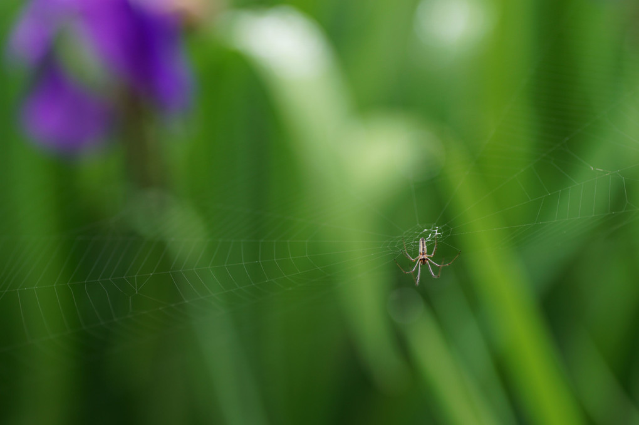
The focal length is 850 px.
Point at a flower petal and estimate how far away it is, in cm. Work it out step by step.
Location: (64, 112)
Edge pixels: (31, 92), (101, 136)
Span in pixels = sqrt((101 - 31)^2 + (136 - 92)^2) = 83 px
Actual span: about 3.2 cm
Depth = focal length * actual span / span in pixels = 850 * 3.2 / 83 = 32.8 cm
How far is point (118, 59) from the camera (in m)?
0.32
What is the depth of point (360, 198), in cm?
30.9
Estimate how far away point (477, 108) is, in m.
0.34
